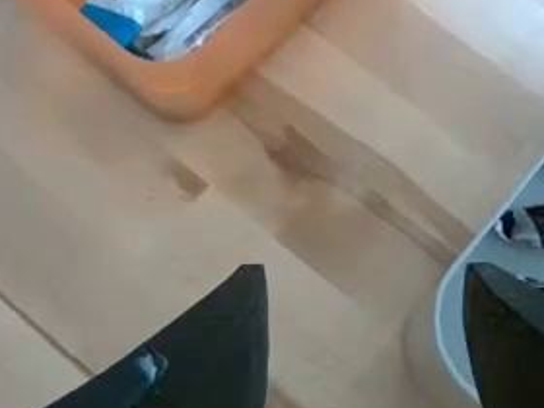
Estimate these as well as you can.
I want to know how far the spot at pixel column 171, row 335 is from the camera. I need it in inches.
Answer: Its depth is about 3.1 in.
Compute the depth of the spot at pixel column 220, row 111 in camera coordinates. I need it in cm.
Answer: Depth: 28.1 cm.
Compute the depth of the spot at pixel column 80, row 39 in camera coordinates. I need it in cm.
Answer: Roughly 27.2 cm from the viewpoint.
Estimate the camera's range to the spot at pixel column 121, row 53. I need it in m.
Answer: 0.221 m or so.
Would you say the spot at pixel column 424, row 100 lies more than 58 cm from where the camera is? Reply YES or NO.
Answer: NO
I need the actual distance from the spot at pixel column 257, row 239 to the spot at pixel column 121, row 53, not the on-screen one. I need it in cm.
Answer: Roughly 9.2 cm in a straight line.
